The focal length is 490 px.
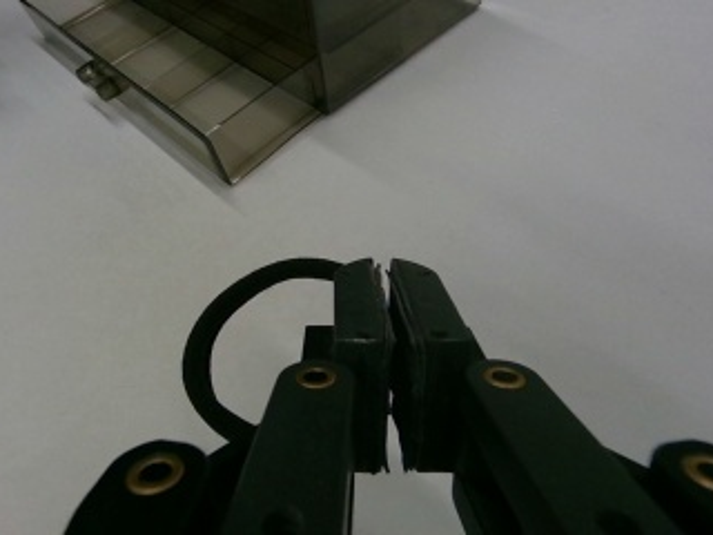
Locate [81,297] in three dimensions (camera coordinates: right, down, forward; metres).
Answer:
(-0.119, 0.013, 0.205)

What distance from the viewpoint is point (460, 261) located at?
199 mm

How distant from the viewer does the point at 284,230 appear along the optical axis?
0.710 feet

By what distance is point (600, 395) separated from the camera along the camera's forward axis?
16.5 centimetres

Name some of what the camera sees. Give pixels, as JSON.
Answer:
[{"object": "ring", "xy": [212, 335]}]

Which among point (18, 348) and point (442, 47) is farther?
point (442, 47)

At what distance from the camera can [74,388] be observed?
18.1 cm

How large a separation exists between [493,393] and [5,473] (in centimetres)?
18.1

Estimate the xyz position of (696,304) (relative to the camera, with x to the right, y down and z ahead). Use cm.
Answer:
(12.5, 1.3, 18.1)

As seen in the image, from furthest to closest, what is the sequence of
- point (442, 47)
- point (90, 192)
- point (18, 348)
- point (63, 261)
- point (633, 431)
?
point (442, 47) > point (90, 192) > point (63, 261) > point (18, 348) > point (633, 431)

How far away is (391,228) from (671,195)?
0.120 metres

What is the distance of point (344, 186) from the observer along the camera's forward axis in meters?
0.229

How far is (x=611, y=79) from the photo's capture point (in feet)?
0.841

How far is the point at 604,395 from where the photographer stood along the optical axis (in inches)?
6.48

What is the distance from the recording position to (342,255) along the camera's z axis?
20.6 cm

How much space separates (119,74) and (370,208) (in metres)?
0.153

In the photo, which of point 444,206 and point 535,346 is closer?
point 535,346

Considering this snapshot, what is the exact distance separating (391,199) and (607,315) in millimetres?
99
